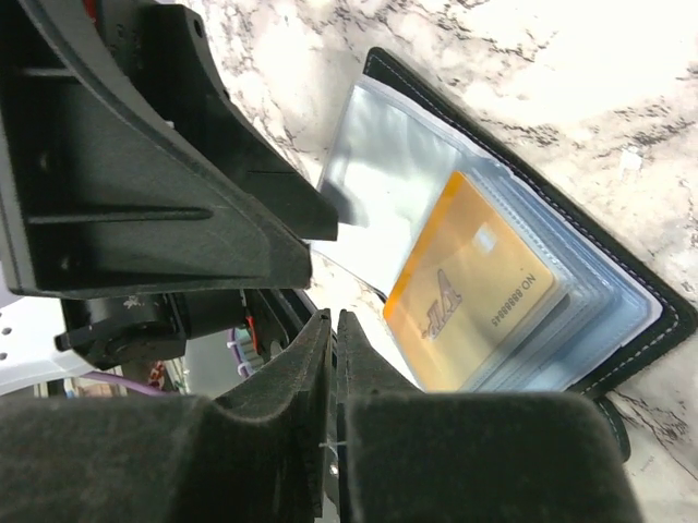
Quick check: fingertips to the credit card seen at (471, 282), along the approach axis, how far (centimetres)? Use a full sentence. The credit card seen at (471, 282) lies ahead of the gripper tips, along the gripper axis, by 1.3 cm.
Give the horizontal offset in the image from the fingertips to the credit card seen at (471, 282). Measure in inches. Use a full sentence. To be in line with the credit card seen at (471, 282), the fingertips should slide 1.9 in to the right.
